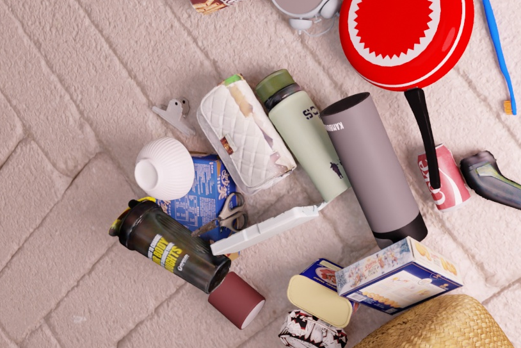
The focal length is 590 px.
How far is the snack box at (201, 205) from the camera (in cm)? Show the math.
Opposite edges: (191, 152), (211, 242)
Physical size parallel to the image plane ≈ 17.6 cm
Size in pixels = √((211 - 191)² + (242 - 152)²) = 92 px
Depth = focal length × physical size / size in pixels = 590 × 17.6 / 92 = 112.9 cm
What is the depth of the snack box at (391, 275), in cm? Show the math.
Opposite edges: (342, 296), (443, 256)
Physical size parallel to the image plane ≈ 16.9 cm
Size in pixels = √((443 - 342)² + (296 - 256)²) = 109 px
Depth = focal length × physical size / size in pixels = 590 × 16.9 / 109 = 91.5 cm
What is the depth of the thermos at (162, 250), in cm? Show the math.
Opposite edges: (124, 211), (220, 284)
Physical size parallel to the image plane ≈ 21.8 cm
Size in pixels = √((220 - 124)² + (284 - 211)²) = 121 px
Depth = focal length × physical size / size in pixels = 590 × 21.8 / 121 = 106.3 cm
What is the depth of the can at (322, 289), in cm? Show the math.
Opposite edges: (290, 278), (355, 311)
Physical size parallel to the image plane ≈ 12.5 cm
Size in pixels = √((355 - 290)² + (311 - 278)²) = 73 px
Depth = focal length × physical size / size in pixels = 590 × 12.5 / 73 = 101.0 cm
